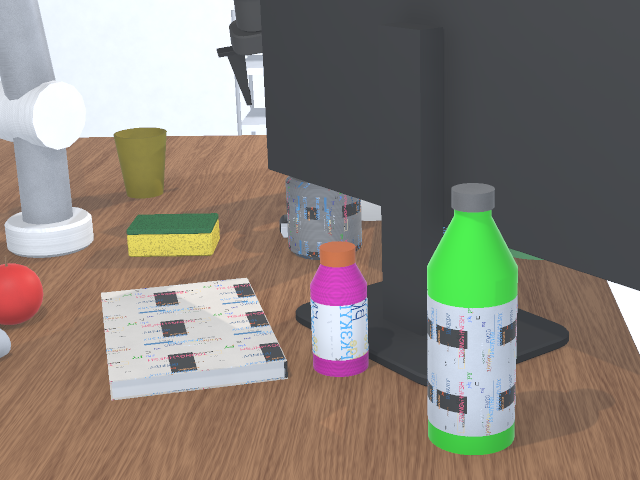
The bottle @ [472, 330] — depth?
1) 30.6 in 2) 62.3 in
=> 1
Give me the depth of the sponge @ [173, 235].
1) 320.7 in 2) 49.5 in 3) 92.3 in 4) 172.0 in
=> 2
Depth reading at the cup @ [142, 160]?
1) 106.5 in 2) 352.4 in 3) 193.7 in 4) 58.5 in
=> 4
which one closer to camera, the point at [157, 198] or the book @ [188, 339]?
1) the book @ [188, 339] 2) the point at [157, 198]
=> 1
Quick one: the point at [258, 389] or the point at [133, 50], which is farther out from the camera?
1) the point at [133, 50] 2) the point at [258, 389]
=> 1
I'd like the distance from the camera to the point at [637, 397].
1) 35.0 in 2) 23.4 in 3) 15.7 in
=> 1
Find the distance between the point at [7, 373] and the camera.
1) 38.3 in 2) 23.4 in
=> 1
What depth would a depth sensor at the camera report for the point at [586, 177]?
1) 32.8 in 2) 68.8 in
=> 1
